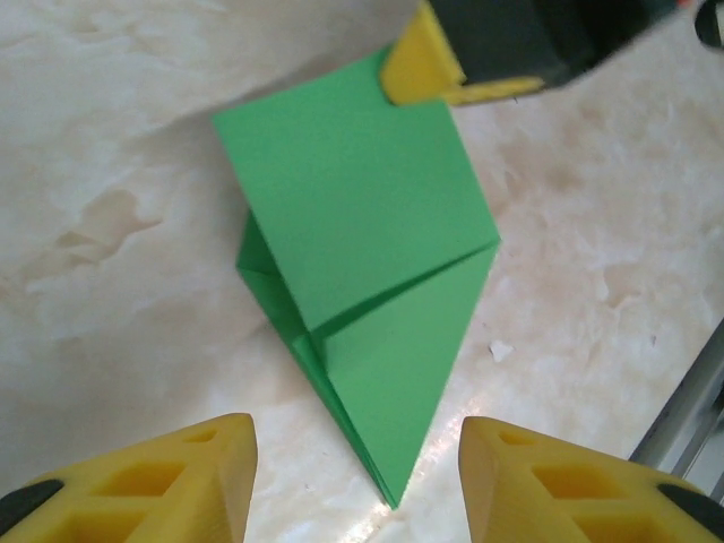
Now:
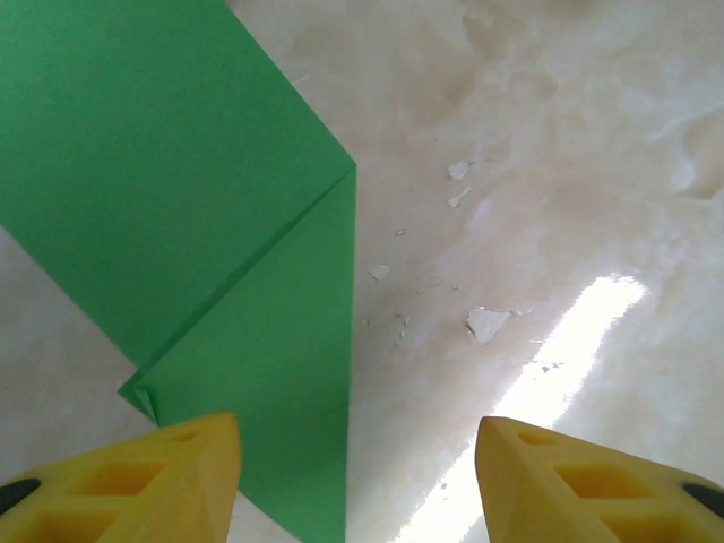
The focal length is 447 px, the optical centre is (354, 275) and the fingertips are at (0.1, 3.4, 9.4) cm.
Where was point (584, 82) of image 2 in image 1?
[560, 227]
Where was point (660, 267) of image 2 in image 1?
[589, 340]
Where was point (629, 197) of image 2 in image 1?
[577, 297]
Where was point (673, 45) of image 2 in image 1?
[602, 222]
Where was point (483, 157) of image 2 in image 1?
[507, 252]
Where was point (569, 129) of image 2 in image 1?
[551, 250]
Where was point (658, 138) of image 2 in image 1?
[593, 269]
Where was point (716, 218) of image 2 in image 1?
[616, 321]
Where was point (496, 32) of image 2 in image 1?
[520, 185]
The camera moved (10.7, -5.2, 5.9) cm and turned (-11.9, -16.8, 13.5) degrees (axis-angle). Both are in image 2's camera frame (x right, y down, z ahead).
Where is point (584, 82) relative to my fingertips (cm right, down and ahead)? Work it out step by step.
In image 1: (560, 227)
Lens distortion: small
Corrected for the turn = (560, 227) rotated by (11.9, 16.8, -13.5) degrees = (735, 28)
Shift in x = 735 - 584 = 151 px
Pixels from centre = 735 - 354 = 381 px
Depth = (focal length * move right - pixels from centre * move ahead) / shift = (447 * 10.7 - 381 * 5.9) / 151 = (4782.9 - 2247.9) / 151 = 2535 / 151 = 16.8 cm
Right of the camera ≈ 8.8 cm
Down from the camera ≈ -7.4 cm
Offset = (right, down, depth) - fingertips = (8.8, -7.4, 16.8) - (0.1, 3.4, 9.4) = (8.7, -10.8, 7.4) cm
If I closed now, would that point be between the fingertips? no
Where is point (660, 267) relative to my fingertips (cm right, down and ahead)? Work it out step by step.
In image 1: (589, 340)
Lens distortion: small
Corrected for the turn = (589, 340) rotated by (11.9, 16.8, -13.5) degrees = (794, 162)
Shift in x = 794 - 660 = 134 px
Pixels from centre = 794 - 354 = 440 px
Depth = (focal length * move right - pixels from centre * move ahead) / shift = (447 * 10.7 - 440 * 5.9) / 134 = (4782.9 - 2596) / 134 = 2186.9 / 134 = 16.3 cm
Right of the camera = (x - centre x) * depth / focal length = (660 - 354) * 16.3 / 447 = 11.2 cm
Down from the camera = (y - centre y) * depth / focal length = (267 - 275) * 16.3 / 447 = -0.3 cm
Offset = (right, down, depth) - fingertips = (11.2, -0.3, 16.3) - (0.1, 3.4, 9.4) = (11.1, -3.7, 6.9) cm
If I closed now, would that point be between the fingertips? no
